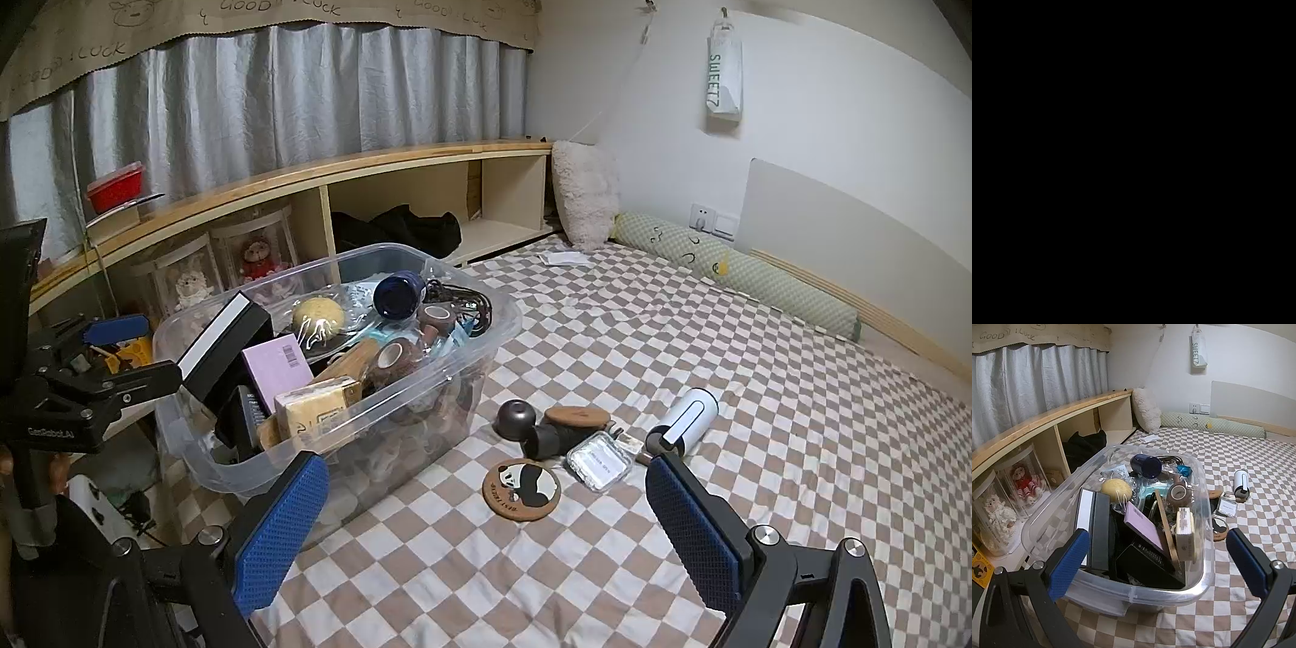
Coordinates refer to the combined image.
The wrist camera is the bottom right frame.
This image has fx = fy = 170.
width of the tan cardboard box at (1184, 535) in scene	1 inch
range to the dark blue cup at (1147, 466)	14 inches
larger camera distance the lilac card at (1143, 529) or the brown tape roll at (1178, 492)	the brown tape roll
